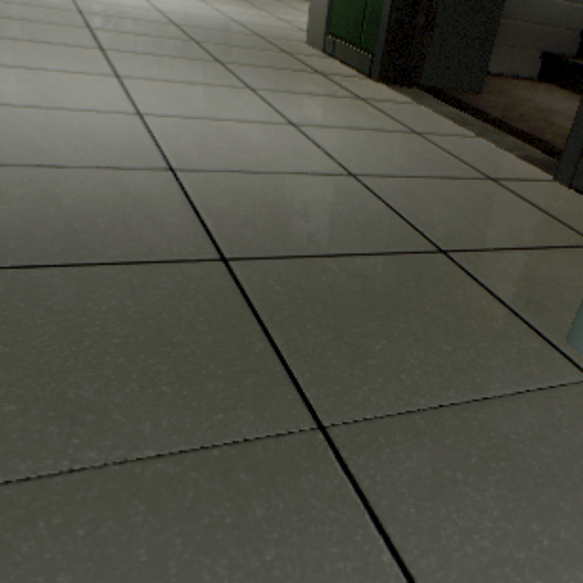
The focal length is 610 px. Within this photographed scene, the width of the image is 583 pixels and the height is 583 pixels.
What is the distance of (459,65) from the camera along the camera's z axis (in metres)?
3.24

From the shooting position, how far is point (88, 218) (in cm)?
129

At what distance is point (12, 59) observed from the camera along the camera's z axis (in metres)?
2.41

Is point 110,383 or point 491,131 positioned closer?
point 110,383

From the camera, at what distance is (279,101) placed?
247cm

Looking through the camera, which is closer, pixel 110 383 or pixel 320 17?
pixel 110 383

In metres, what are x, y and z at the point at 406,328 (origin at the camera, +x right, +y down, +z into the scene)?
(0.20, 0.07, 1.04)

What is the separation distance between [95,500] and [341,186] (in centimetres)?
119

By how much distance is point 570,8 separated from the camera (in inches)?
167

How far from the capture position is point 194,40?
3427mm

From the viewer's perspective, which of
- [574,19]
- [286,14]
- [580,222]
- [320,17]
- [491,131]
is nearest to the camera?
[580,222]

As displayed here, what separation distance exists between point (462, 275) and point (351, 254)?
9.5 inches

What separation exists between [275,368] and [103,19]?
3.19 m

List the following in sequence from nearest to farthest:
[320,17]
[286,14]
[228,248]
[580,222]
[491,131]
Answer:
[228,248] < [580,222] < [491,131] < [320,17] < [286,14]

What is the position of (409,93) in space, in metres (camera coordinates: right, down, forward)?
(0.60, -0.96, 3.07)

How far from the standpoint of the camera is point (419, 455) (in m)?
0.76

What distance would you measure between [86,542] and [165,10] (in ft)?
14.0

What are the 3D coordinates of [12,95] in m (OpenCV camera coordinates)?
(-0.81, -0.56, 1.99)

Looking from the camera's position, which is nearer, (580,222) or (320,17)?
(580,222)

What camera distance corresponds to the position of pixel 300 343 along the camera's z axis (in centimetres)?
96

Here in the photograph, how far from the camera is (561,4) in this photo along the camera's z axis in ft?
13.8

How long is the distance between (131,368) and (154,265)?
31 centimetres

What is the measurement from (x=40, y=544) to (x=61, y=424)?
0.18m
